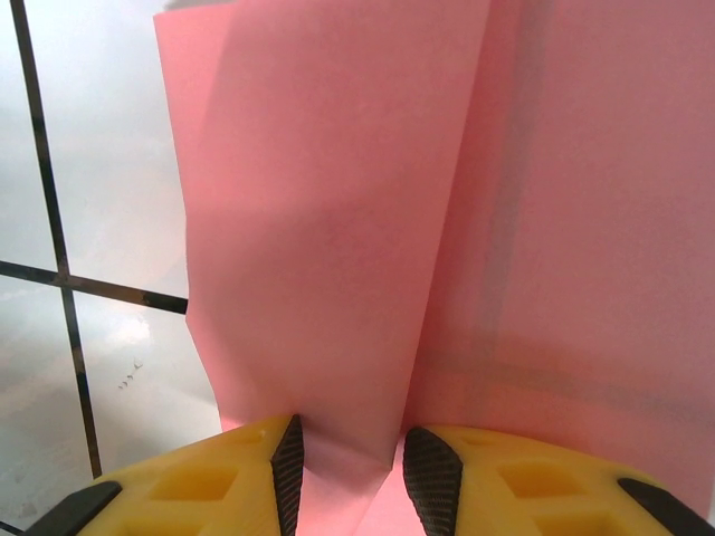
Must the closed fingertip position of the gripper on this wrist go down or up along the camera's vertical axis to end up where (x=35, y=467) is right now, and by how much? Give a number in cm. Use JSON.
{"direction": "down", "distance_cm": 2.1}

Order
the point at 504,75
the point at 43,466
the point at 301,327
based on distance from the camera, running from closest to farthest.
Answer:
1. the point at 504,75
2. the point at 301,327
3. the point at 43,466

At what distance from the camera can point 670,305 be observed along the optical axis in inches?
2.31

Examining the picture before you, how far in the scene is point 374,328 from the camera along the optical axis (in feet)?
0.24

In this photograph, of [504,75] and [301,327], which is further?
[301,327]

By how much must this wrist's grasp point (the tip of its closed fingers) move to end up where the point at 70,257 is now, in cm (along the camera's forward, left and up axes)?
(0.1, 6.4, 3.8)

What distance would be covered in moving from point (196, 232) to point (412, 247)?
4.1 centimetres

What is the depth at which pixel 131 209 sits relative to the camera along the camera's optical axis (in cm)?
8.5

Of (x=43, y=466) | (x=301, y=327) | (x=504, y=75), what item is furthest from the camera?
(x=43, y=466)

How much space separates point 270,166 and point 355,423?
0.05m

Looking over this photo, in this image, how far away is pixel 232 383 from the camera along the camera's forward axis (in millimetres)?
90

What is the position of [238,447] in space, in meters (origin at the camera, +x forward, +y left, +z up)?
(0.074, 0.020, -0.030)

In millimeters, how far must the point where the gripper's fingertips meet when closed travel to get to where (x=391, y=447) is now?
13

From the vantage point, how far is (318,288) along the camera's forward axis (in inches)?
2.94

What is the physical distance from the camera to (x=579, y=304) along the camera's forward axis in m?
0.06

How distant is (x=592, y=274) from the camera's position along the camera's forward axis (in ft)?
0.20

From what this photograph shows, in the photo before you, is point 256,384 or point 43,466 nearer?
point 256,384

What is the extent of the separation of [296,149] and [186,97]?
0.073 feet

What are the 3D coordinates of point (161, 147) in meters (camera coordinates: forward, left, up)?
(0.078, 0.035, 0.022)

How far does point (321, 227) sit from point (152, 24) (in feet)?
0.14

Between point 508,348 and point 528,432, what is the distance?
0.01m

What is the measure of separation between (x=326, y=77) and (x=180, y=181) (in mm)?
34

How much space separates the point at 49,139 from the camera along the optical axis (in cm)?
8.6

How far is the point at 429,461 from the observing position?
7.8cm

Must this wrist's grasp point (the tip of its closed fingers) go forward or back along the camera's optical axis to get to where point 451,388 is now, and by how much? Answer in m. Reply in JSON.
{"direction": "back", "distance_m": 0.020}

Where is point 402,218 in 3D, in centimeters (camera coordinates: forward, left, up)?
(6.6, -0.7, 0.8)
